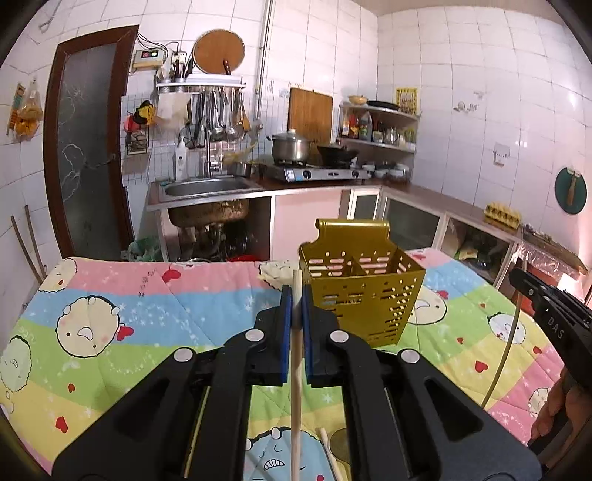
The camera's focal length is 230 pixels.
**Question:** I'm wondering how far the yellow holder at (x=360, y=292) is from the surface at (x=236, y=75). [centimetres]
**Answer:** about 162.2 centimetres

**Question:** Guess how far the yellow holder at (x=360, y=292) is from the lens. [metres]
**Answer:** about 0.245 metres

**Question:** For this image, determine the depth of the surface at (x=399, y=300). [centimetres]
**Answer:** about 26.2 centimetres

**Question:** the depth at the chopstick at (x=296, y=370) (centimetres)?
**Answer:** about 10.0 centimetres

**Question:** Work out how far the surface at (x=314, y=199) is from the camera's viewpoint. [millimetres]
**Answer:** about 1370 millimetres

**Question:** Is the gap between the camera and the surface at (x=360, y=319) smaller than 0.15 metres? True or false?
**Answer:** false

